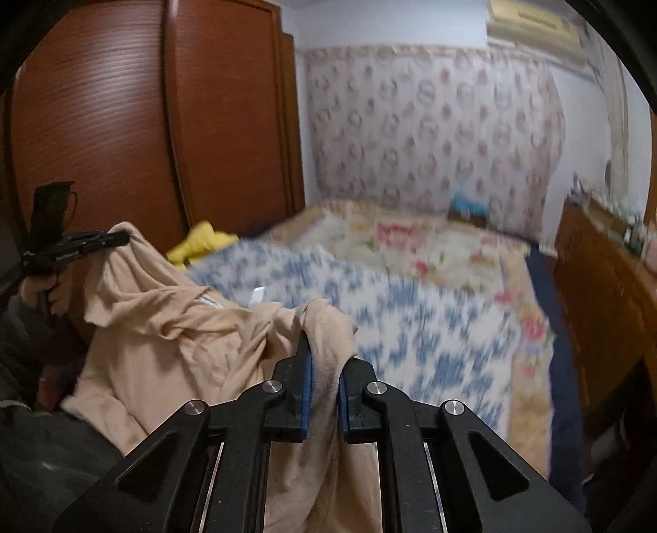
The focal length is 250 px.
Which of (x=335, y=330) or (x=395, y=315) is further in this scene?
(x=395, y=315)

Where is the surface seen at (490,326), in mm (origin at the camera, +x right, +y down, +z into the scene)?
(284, 93, 349)

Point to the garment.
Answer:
(177, 340)

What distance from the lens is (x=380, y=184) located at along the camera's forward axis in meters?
2.112

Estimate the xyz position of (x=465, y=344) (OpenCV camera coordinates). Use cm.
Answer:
(21.9, 11.1, 33.0)

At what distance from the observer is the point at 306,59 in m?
1.736

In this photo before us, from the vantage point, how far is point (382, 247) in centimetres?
115.7

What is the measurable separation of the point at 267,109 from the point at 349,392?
4.711 feet

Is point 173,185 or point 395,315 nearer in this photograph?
point 395,315

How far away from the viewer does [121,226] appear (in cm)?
26.0

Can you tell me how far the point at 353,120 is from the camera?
6.255 ft

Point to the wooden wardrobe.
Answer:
(122, 122)

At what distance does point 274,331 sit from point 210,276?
0.443 meters

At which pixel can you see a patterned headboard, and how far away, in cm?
(431,135), 167.1 cm

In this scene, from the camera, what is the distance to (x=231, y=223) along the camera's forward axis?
116.6 cm

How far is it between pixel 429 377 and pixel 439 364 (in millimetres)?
29

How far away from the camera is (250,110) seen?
1.045 metres

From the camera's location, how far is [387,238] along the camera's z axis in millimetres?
1229

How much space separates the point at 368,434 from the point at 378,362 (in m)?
0.281

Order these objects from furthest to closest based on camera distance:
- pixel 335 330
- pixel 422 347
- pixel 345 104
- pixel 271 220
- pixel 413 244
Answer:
pixel 345 104 → pixel 271 220 → pixel 413 244 → pixel 422 347 → pixel 335 330
